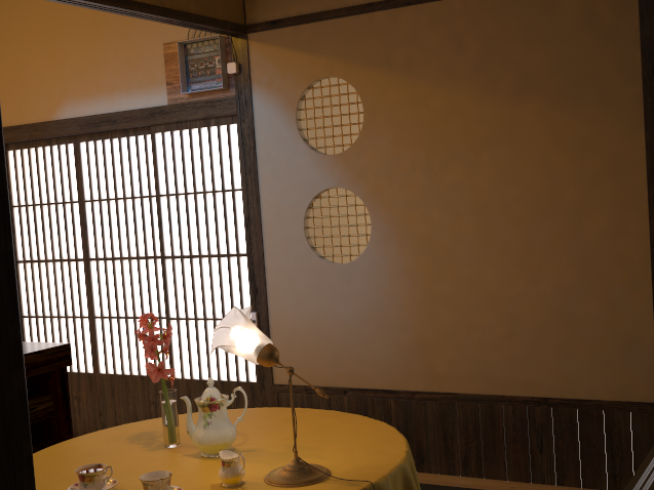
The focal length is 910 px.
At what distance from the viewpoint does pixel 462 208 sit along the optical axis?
4.59 meters

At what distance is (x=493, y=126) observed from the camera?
14.7ft

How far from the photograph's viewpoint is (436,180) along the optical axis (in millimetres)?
4642

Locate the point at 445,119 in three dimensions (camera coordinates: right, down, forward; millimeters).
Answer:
(599, -637, 4594)

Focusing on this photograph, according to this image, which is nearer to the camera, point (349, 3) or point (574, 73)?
point (574, 73)

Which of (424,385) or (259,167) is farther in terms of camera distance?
(259,167)

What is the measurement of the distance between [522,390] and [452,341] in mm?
430

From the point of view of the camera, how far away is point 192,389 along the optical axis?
18.3 ft

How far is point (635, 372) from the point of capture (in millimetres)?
4219

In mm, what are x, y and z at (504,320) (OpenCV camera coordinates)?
(889, 377, 4523)

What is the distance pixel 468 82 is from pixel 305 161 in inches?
40.7

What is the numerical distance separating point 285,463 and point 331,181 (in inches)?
93.8

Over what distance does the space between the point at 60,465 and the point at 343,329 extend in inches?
88.4

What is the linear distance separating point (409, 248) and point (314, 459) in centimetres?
209

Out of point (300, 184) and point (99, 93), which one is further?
point (99, 93)

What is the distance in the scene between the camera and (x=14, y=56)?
608 centimetres

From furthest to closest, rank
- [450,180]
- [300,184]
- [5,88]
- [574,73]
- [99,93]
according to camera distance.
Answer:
[5,88] → [99,93] → [300,184] → [450,180] → [574,73]

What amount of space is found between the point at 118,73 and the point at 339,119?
1.49 meters

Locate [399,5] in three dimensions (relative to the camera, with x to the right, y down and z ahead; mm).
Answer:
(374, -1228, 4654)

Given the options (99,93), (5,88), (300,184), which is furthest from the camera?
(5,88)

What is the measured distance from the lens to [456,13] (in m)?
4.51

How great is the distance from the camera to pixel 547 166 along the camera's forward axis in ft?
14.3

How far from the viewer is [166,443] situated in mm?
3099
